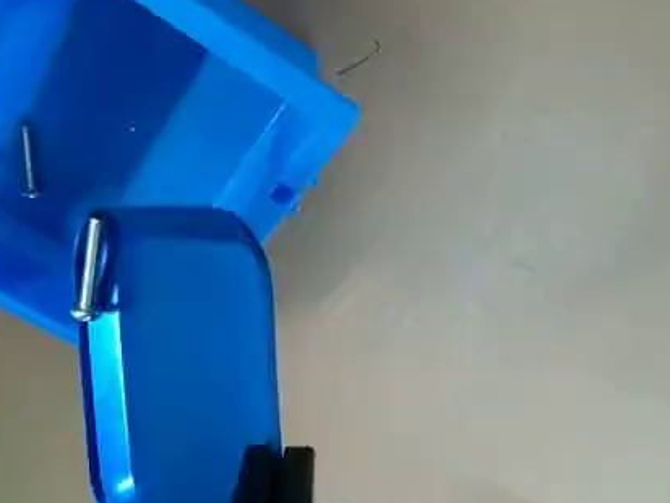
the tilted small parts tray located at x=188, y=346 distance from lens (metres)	0.153
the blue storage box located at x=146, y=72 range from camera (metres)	0.252
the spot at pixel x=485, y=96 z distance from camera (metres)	0.255
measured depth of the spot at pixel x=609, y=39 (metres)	0.243
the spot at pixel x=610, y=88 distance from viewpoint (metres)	0.252
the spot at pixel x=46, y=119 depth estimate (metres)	0.263
